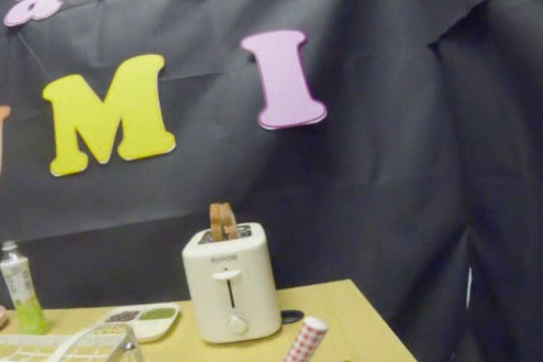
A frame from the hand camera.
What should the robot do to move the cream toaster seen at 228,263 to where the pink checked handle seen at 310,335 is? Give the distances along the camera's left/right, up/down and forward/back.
right 3.0 in, down 0.4 in, back 12.1 in
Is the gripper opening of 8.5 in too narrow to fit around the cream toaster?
no
